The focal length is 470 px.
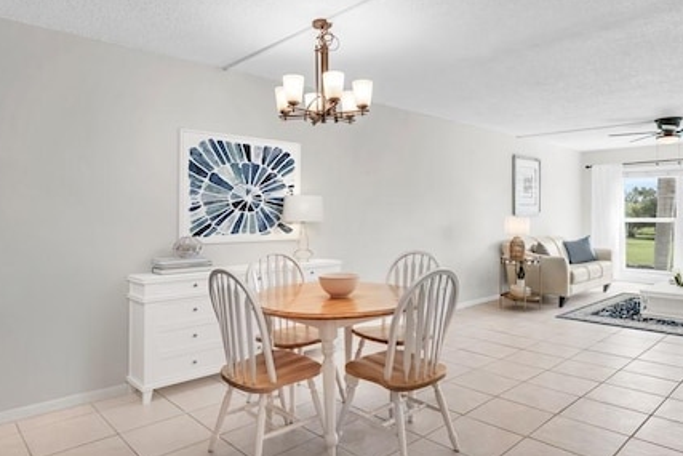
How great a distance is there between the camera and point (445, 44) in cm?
319

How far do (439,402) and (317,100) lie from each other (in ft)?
5.84

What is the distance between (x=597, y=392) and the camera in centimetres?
321

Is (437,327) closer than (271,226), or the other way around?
(437,327)

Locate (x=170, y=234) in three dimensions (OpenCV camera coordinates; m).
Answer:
(-1.27, 0.04, 3.53)

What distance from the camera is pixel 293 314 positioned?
7.44 feet

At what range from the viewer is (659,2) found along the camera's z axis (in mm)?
2526

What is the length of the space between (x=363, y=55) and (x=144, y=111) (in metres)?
1.62

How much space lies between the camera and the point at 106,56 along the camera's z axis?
3.18 meters

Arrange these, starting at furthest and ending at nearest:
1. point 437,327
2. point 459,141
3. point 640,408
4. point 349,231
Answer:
point 459,141, point 349,231, point 640,408, point 437,327

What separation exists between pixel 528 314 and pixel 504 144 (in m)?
2.46

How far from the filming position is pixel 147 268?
11.2ft

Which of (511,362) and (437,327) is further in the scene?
(511,362)

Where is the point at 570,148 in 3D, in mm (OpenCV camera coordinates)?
(3977, -1395, 8120)

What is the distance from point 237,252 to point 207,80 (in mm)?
1376

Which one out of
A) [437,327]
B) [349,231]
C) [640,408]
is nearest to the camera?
[437,327]

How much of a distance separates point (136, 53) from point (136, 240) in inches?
51.9

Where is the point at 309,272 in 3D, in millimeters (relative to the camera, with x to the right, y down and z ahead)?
(-264, 369, 3926)

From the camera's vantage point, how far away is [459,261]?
598cm

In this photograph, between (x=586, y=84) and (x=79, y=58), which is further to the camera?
(x=586, y=84)

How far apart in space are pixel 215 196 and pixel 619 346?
3834 millimetres

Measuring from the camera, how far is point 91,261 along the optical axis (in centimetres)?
316

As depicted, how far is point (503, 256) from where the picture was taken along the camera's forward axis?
6468 mm
